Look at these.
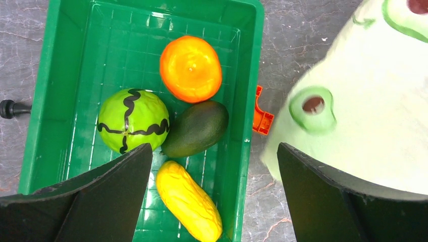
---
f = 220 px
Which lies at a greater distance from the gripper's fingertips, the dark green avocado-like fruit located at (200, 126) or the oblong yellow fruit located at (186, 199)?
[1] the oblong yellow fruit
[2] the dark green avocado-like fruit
1
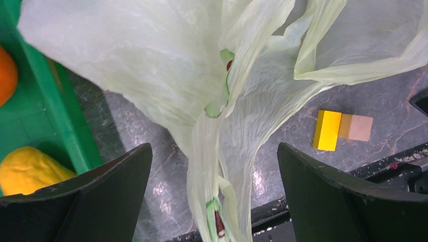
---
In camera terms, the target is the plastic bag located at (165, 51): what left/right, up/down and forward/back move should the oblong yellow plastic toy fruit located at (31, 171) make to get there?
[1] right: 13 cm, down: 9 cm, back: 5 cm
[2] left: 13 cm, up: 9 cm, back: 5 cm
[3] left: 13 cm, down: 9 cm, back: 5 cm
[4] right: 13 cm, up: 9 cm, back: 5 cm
4
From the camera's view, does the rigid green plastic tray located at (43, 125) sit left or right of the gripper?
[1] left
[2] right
1
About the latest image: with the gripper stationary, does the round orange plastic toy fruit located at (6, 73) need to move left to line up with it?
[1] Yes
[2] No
2
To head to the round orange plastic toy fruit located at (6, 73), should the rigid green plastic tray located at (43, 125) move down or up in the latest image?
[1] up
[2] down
1
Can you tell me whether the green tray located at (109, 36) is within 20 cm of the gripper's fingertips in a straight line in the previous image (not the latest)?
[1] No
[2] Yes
1
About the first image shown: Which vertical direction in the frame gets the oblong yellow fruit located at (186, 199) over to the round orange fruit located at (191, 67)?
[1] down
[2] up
2
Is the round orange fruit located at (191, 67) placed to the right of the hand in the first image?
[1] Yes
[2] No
2
